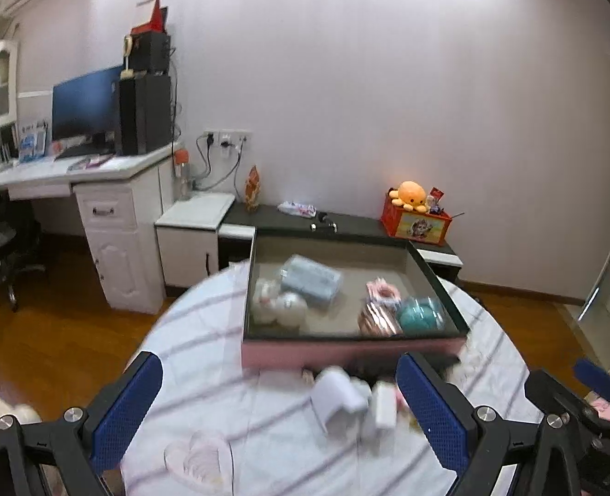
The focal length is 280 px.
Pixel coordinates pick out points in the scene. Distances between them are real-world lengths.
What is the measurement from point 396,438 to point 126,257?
1.202m

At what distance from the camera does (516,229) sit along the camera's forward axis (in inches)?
61.70

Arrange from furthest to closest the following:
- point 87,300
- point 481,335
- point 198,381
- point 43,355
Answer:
point 87,300 → point 43,355 → point 481,335 → point 198,381

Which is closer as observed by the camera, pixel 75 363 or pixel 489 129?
pixel 75 363

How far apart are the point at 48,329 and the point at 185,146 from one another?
3.983ft

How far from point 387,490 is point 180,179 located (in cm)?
142.8

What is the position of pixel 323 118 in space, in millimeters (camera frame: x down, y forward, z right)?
(-636, 1291, 102)

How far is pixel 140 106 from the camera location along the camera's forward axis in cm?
92.9

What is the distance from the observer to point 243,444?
207 millimetres

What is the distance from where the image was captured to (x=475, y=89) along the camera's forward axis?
116.5 cm

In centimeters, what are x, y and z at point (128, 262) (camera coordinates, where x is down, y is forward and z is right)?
(5.1, 106.3, -76.4)

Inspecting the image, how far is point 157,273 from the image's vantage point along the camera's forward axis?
3.996 ft

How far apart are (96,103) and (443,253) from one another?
1.928 m

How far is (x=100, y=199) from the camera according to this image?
0.897 metres

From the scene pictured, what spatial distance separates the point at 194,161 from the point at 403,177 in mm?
1109

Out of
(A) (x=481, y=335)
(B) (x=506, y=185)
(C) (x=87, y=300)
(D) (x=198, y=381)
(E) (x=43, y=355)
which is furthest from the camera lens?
(B) (x=506, y=185)

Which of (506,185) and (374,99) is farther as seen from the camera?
(506,185)

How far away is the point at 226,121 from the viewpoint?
1.286 metres

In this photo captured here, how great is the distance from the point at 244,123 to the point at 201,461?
4.560 ft

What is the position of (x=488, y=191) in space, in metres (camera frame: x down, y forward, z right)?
(-0.362, 1.456, 1.126)

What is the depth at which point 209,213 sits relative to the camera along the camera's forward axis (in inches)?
49.50

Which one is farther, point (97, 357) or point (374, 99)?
point (374, 99)

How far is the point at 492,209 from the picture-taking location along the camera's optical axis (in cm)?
151.2
